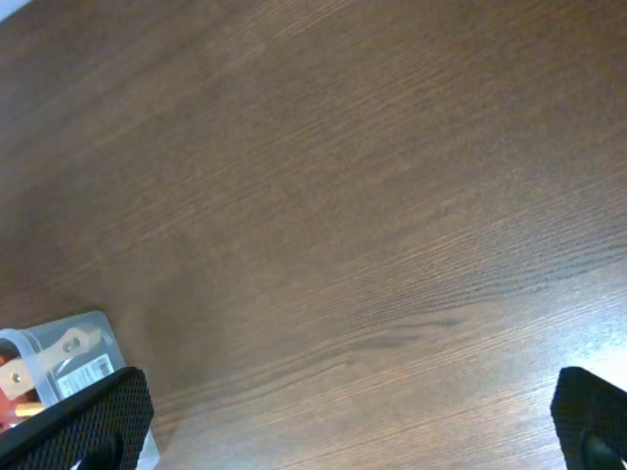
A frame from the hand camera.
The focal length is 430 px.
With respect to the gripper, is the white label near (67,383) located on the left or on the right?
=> left
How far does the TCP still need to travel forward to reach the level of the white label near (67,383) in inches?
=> 7.1 inches
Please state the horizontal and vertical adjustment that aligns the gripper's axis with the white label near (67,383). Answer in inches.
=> 8.8 inches to the left, 6.9 inches down
